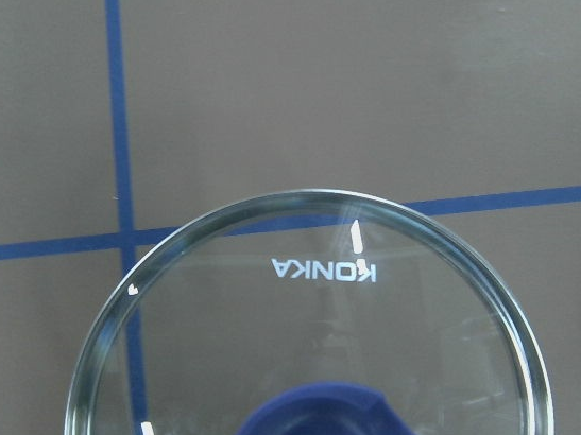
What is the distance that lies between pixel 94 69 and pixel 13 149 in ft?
0.25

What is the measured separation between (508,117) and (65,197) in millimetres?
299

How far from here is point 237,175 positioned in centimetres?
32.7

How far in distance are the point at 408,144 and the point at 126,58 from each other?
7.91 inches

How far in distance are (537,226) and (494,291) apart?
0.13m

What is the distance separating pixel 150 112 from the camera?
335 millimetres

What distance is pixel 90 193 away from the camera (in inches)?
12.95

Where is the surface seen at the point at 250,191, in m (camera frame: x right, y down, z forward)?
(-0.027, -0.017, 0.326)

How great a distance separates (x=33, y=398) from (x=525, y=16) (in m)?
0.41

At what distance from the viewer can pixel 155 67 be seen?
33.9cm

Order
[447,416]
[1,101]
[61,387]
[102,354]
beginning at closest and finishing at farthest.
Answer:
1. [102,354]
2. [447,416]
3. [61,387]
4. [1,101]

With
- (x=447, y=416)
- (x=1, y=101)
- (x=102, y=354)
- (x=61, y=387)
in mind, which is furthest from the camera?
(x=1, y=101)

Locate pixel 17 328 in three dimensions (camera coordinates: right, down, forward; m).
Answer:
(-0.177, 0.072, 0.319)

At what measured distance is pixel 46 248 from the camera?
32.5 centimetres

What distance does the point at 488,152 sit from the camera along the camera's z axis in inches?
12.76

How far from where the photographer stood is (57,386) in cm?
31.3

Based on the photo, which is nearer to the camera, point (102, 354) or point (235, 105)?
point (102, 354)

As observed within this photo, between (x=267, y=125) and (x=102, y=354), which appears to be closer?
(x=102, y=354)

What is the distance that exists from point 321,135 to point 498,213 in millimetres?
126

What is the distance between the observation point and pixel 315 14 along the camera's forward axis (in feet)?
1.12

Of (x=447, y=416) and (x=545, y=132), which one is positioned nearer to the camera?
(x=447, y=416)

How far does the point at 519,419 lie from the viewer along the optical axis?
21.3 cm

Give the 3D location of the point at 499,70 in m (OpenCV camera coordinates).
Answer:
(0.140, -0.099, 0.331)
